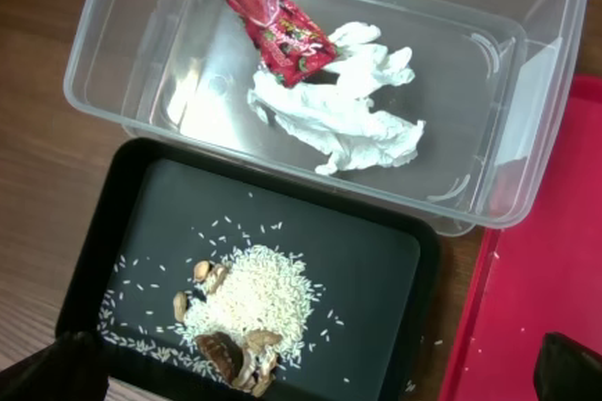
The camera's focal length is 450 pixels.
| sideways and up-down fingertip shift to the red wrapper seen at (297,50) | 1.9 centimeters to the left, 1.8 centimeters up. |
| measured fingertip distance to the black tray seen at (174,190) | 32.6 centimeters. |
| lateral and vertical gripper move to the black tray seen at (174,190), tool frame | 12.8 centimeters to the left, 9.6 centimeters down. |
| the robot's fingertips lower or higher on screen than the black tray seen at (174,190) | Lower. |
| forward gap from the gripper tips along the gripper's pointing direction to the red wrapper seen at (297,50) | 30.6 centimeters. |
